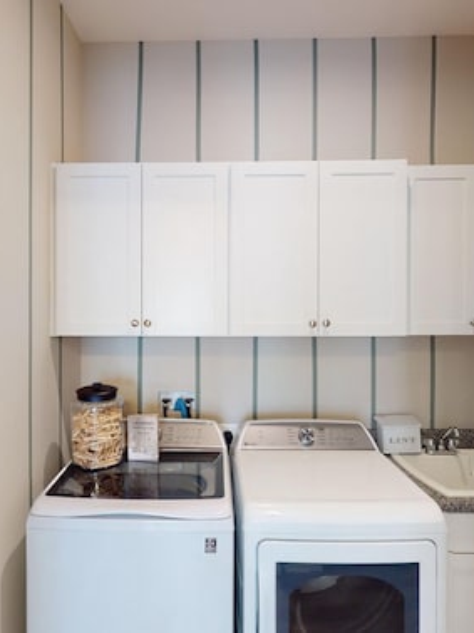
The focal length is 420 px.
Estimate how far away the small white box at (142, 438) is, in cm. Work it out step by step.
Edges: (143, 414), (143, 462)
True size ≈ 19.7 cm
Apparent size = 462 - 414 = 48 px
Distance = focal length × true size / apparent size = 420 × 19.7 / 48 = 172.4 cm
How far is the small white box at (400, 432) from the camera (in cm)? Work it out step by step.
Edges: (374, 434), (421, 434)
True size ≈ 21.2 cm
Apparent size = 421 - 374 = 47 px
Distance = focal length × true size / apparent size = 420 × 21.2 / 47 = 189.4 cm
